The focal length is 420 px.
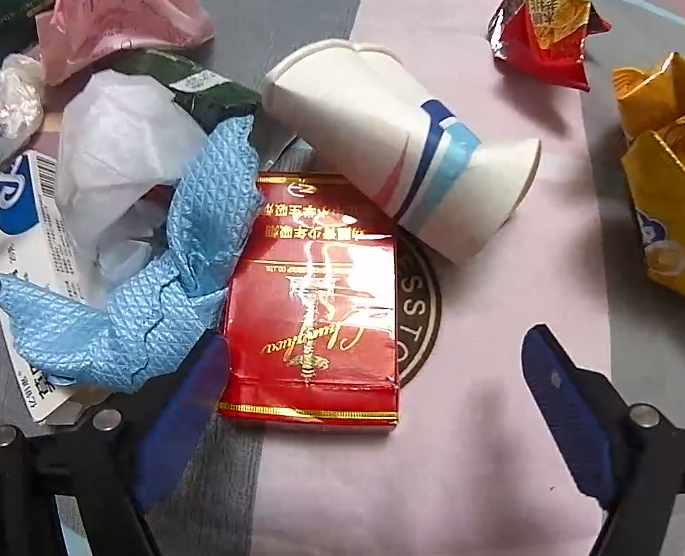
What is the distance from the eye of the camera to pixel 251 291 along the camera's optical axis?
0.138 m

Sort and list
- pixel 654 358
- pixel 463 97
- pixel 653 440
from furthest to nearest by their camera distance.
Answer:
pixel 463 97, pixel 654 358, pixel 653 440

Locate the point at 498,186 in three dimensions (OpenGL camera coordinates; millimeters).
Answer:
(49, 28, -123)

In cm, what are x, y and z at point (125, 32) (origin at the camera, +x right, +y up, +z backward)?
(-11.9, 12.3, -17.0)

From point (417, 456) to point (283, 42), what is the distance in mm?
218

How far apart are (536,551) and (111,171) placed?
0.200 metres

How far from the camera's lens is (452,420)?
142 millimetres

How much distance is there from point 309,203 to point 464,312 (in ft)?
0.234

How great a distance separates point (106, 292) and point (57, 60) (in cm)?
15.5

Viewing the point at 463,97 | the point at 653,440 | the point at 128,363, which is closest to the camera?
the point at 653,440

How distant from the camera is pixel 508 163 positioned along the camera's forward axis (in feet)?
0.404

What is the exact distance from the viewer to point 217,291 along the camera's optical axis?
0.132 m

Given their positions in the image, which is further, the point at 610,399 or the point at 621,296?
the point at 621,296

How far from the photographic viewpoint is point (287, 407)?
0.419 ft

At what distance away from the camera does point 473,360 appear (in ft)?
0.488

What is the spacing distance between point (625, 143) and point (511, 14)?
3.78 inches

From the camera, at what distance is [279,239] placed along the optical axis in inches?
5.56

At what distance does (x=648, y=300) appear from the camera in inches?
5.88

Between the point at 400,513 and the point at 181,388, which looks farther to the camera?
the point at 400,513

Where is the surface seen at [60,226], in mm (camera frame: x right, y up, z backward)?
(-131, 19, -160)

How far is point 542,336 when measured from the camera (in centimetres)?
10.0

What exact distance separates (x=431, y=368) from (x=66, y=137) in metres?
0.156
